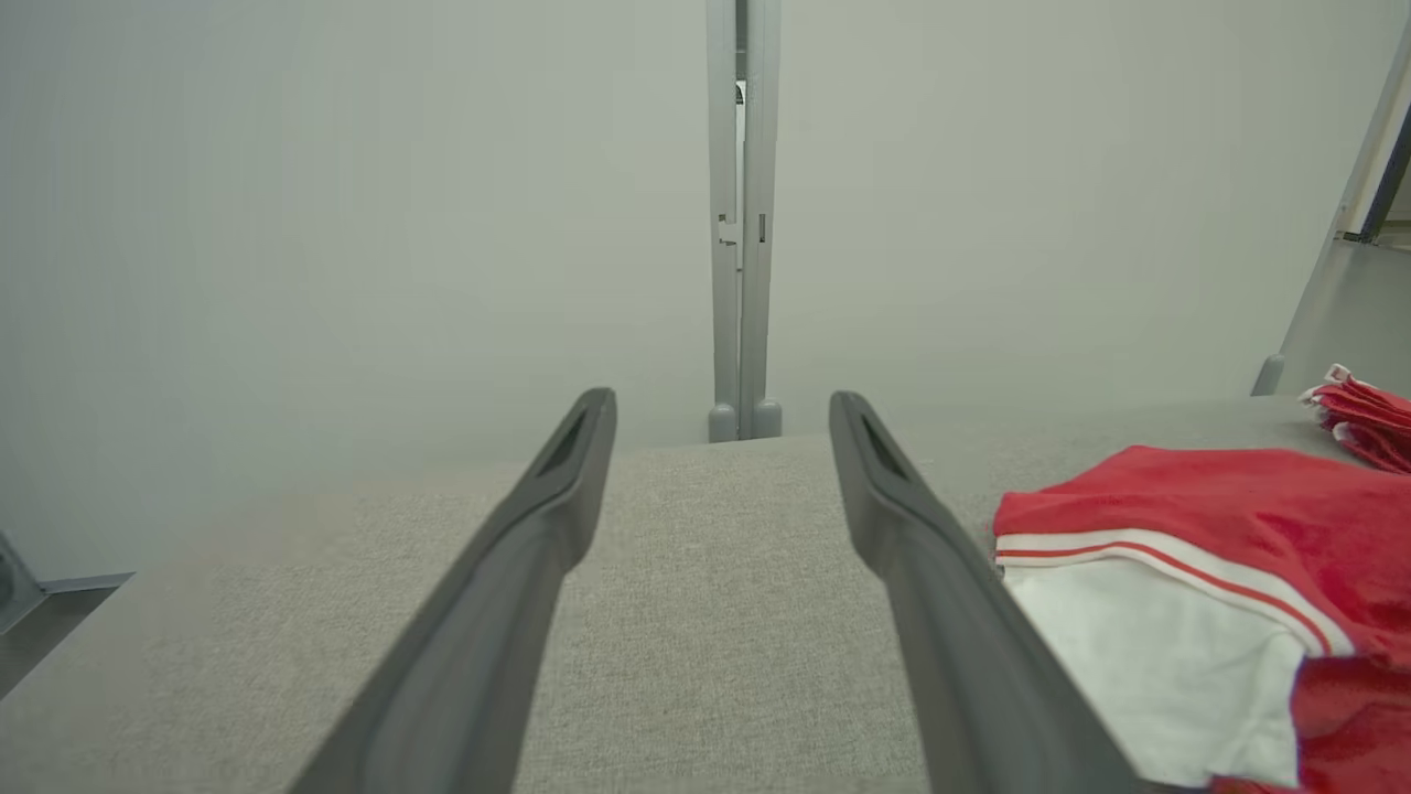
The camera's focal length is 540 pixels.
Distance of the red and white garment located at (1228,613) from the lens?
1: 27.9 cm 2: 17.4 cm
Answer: 2
